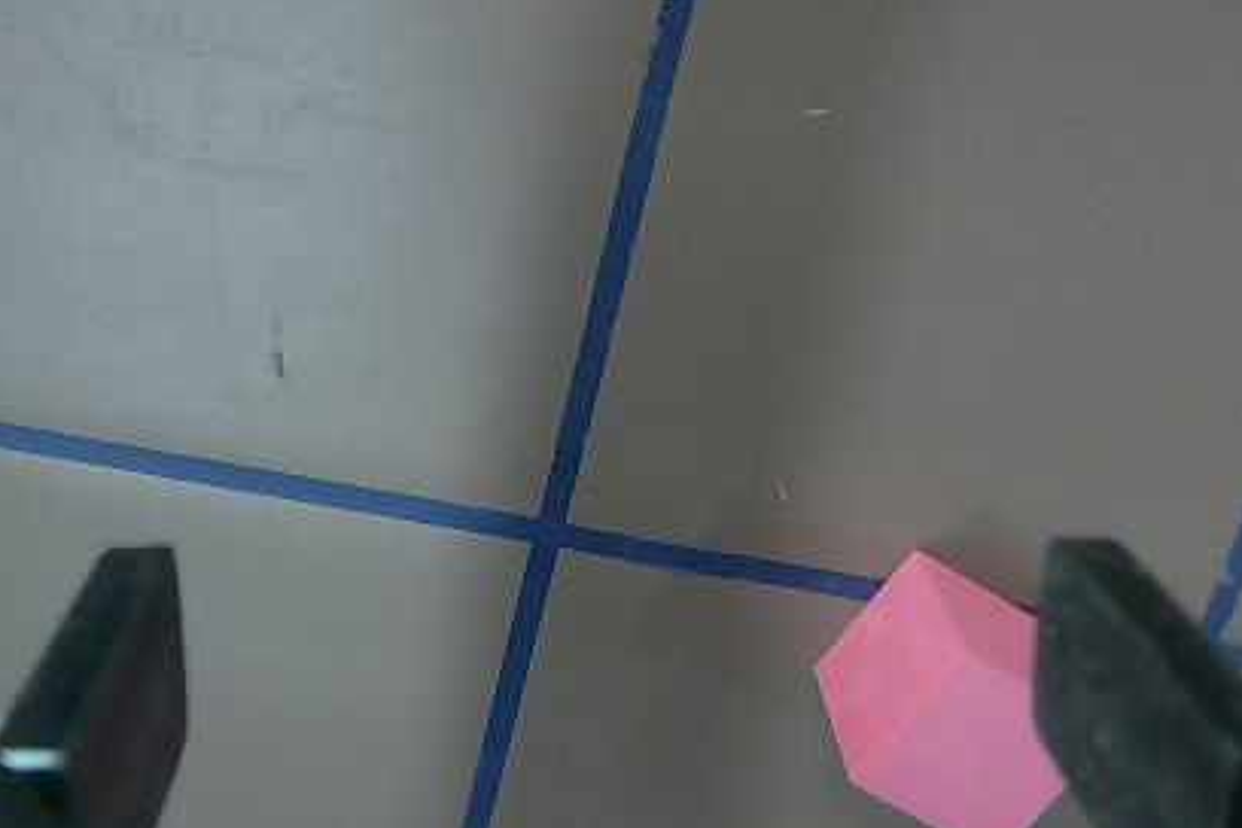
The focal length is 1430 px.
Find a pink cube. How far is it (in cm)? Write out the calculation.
Position in the image: (926, 680)
Opposite edges: (894, 804), (1009, 606)
Apparent size = √((1009 - 894)² + (804 - 606)²) = 229 px
Physical size ≈ 7.7 cm
Depth = focal length · physical size / apparent size = 1430 · 7.7 / 229 = 48.1 cm
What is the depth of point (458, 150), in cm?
45.5
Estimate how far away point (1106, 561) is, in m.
0.14
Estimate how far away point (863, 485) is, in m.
0.49
